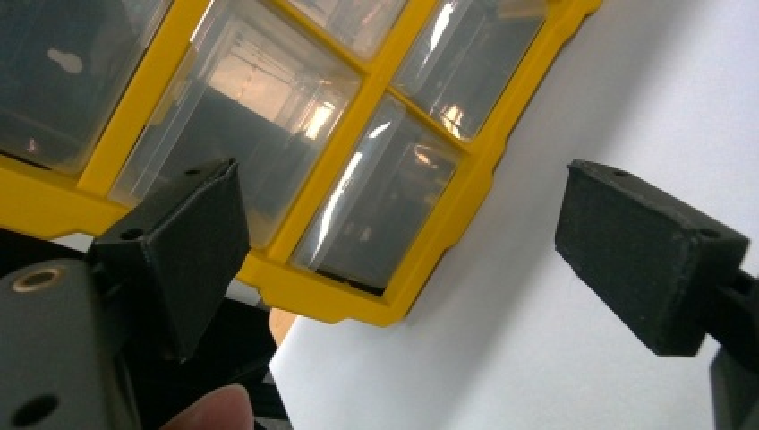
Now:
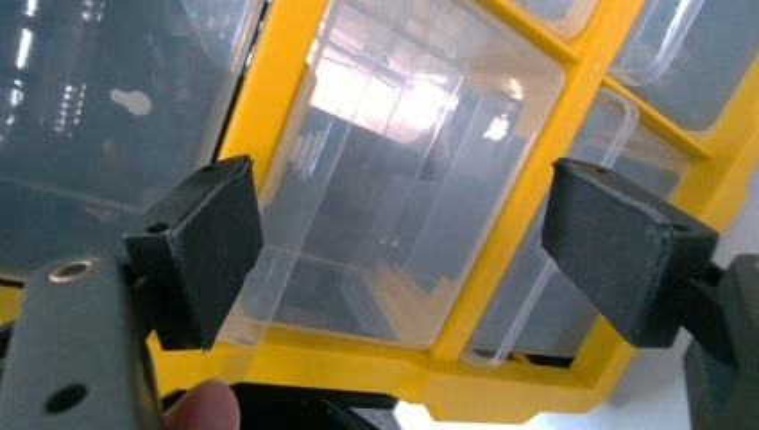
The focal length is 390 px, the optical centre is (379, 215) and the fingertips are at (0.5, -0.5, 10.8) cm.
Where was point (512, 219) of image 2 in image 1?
[322, 172]
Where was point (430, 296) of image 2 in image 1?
[272, 220]
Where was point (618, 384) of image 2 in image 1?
[410, 308]
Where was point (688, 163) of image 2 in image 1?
[459, 157]
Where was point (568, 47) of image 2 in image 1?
[362, 64]
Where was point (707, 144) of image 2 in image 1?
[470, 145]
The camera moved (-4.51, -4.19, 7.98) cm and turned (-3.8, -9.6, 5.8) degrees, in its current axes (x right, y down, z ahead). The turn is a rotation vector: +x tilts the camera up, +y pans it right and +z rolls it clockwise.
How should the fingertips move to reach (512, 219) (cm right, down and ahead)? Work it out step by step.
Same point in image 1: (322, 172)
Lens distortion: small
Corrected for the turn = (322, 172) rotated by (3.8, 9.6, -5.8) degrees = (382, 149)
Shift in x = 382 - 512 = -130 px
Pixels from centre = 382 - 379 = 3 px
Depth = (focal length * move right - pixels from centre * move ahead) / shift = (390 * (-4.51) - 3 * 7.98) / (-130) = (-1758.9 - 23.94) / (-130) = -1782.84 / (-130) = 13.7 cm
Right of the camera = (x - centre x) * depth / focal length = (512 - 379) * 13.7 / 390 = 4.7 cm
Down from the camera = (y - centre y) * depth / focal length = (219 - 215) * 13.7 / 390 = 0.1 cm
From the fingertips = (right, down, depth) - fingertips = (4.7, 0.1, 13.7) - (0.5, -0.5, 10.8) = (4.2, 0.6, 2.9) cm
If I closed now, would that point be between the fingertips? no
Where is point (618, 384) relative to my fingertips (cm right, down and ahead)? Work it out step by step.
Same point in image 1: (410, 308)
Lens distortion: small
Corrected for the turn = (410, 308) rotated by (3.8, 9.6, -5.8) degrees = (485, 276)
Shift in x = 485 - 618 = -133 px
Pixels from centre = 485 - 379 = 106 px
Depth = (focal length * move right - pixels from centre * move ahead) / shift = (390 * (-4.51) - 106 * 7.98) / (-133) = (-1758.9 - 845.88) / (-133) = -2604.78 / (-133) = 19.6 cm
Right of the camera: about 12.2 cm
Down from the camera: about 8.6 cm
From the fingertips = (right, down, depth) - fingertips = (12.2, 8.6, 19.6) - (0.5, -0.5, 10.8) = (11.7, 9.1, 8.8) cm
If I closed now, would that point be between the fingertips? no
